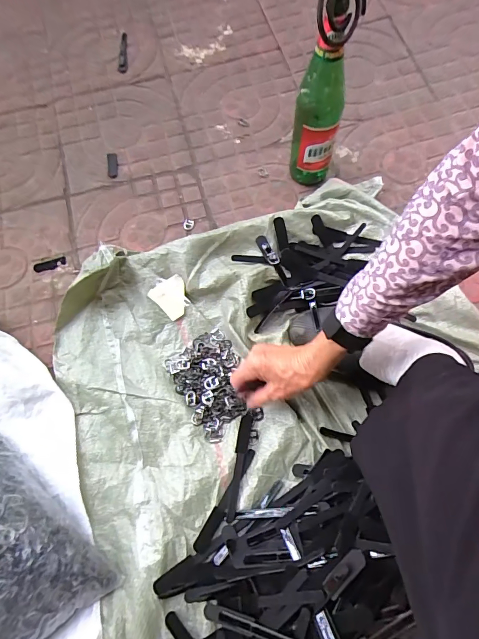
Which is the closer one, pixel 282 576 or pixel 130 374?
pixel 282 576

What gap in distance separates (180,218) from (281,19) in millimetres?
500

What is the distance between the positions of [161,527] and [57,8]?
1.04 metres

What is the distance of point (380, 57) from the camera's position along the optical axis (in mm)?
749

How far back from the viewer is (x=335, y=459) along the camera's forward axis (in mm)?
486

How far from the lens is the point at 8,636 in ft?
1.27

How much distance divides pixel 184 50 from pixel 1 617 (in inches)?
37.24

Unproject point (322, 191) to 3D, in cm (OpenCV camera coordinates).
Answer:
(14.2, -21.9, 63.7)

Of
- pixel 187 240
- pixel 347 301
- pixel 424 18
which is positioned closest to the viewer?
pixel 347 301

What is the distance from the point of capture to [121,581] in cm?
45.7

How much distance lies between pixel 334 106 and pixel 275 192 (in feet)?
0.54

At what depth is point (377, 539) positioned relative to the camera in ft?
1.35

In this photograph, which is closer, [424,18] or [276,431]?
[276,431]

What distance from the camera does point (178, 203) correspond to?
671 millimetres

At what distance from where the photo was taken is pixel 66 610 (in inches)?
16.47

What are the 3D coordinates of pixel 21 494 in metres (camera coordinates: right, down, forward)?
(-0.263, 0.211, 0.446)

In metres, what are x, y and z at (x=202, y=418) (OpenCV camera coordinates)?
(-0.053, 0.142, 0.535)

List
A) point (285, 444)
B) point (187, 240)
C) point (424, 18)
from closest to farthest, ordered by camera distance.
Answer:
1. point (285, 444)
2. point (187, 240)
3. point (424, 18)

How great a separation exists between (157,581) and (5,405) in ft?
1.04

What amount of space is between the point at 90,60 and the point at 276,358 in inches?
29.43

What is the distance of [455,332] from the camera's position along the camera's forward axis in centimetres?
57.1

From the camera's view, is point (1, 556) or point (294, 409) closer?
point (1, 556)

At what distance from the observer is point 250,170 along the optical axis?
68.5 centimetres
